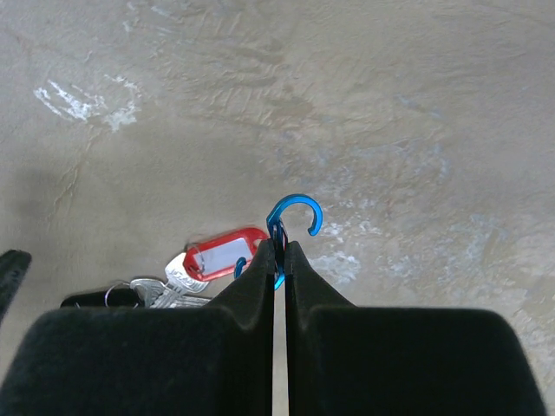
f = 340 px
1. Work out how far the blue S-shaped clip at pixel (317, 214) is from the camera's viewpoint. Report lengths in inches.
approximately 5.8 in
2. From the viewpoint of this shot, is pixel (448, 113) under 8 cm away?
no
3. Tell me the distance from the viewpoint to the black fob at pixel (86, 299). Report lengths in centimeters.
approximately 19.3 cm
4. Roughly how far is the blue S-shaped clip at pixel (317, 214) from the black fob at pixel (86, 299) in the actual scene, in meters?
approximately 0.144 m
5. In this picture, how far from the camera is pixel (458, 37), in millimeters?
approximately 155 mm
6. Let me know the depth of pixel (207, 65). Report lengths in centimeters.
approximately 15.5 cm
